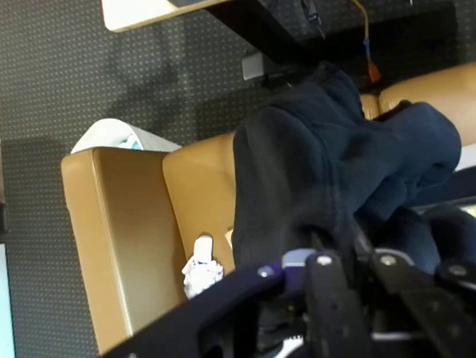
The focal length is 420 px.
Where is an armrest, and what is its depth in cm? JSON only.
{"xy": [116, 192], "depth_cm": 95.1}
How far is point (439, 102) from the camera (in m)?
0.884
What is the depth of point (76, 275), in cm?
183.0
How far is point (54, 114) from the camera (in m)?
1.826
